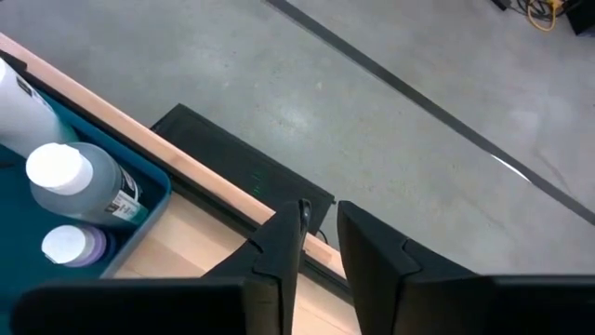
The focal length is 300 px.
> Which horizontal side of the robot's hand does the white bottle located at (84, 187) occupy in the photo?
left
> Is the gripper to the left or right of the white cap located at (59, 167) in the image?
right
